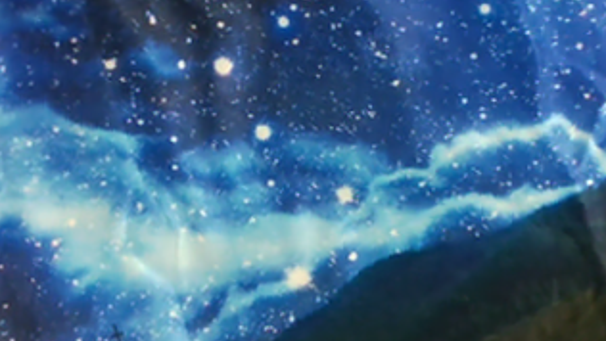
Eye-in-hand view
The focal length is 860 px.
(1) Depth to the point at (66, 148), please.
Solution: Around 439 mm.
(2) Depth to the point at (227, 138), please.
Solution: Around 437 mm.
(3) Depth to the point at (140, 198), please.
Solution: Around 439 mm.
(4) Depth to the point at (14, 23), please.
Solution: Around 436 mm.
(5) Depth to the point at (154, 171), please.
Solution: Around 439 mm.
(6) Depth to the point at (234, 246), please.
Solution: Around 440 mm.
